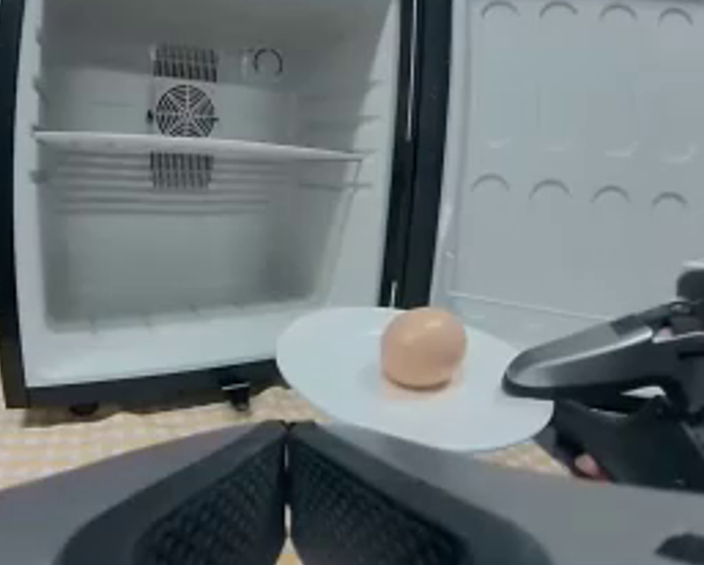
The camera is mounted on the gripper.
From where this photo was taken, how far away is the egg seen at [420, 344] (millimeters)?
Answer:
229 millimeters
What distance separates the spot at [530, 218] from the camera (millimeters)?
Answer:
411 millimeters
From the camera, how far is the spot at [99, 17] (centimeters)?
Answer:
38.2 centimeters
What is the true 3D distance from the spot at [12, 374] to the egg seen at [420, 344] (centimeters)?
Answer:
32.8 centimeters
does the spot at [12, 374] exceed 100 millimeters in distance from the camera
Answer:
yes
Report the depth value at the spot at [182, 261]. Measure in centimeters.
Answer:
55.1 centimeters
